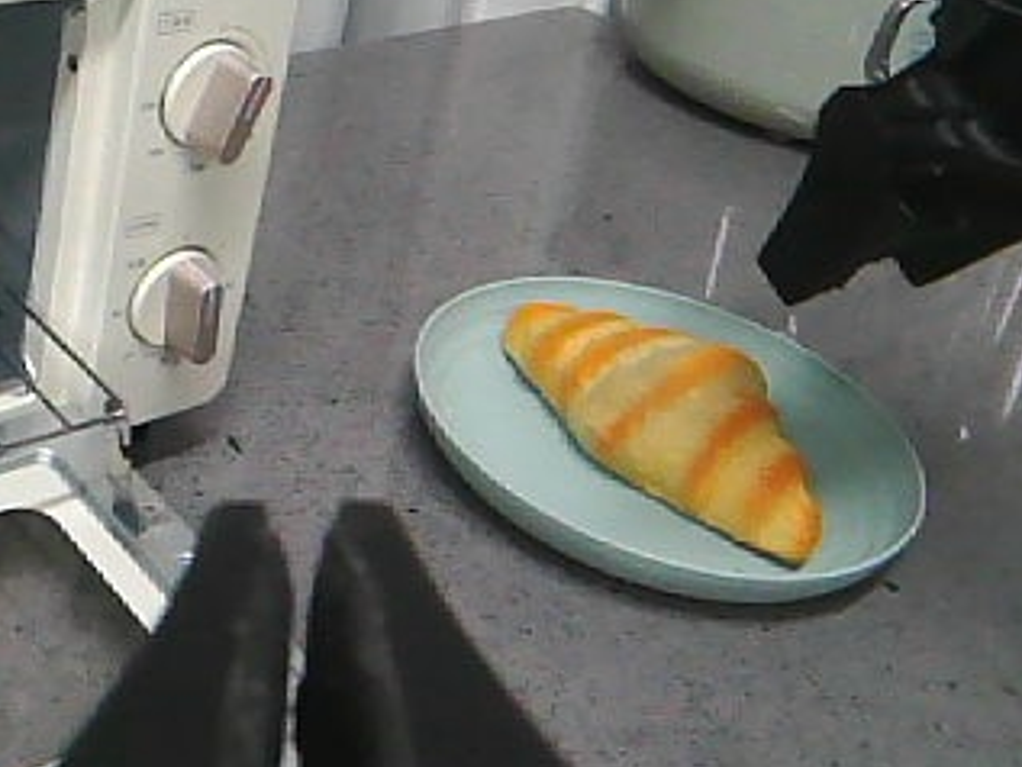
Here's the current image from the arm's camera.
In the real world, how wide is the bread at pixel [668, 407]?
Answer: Maybe 6.3 cm.
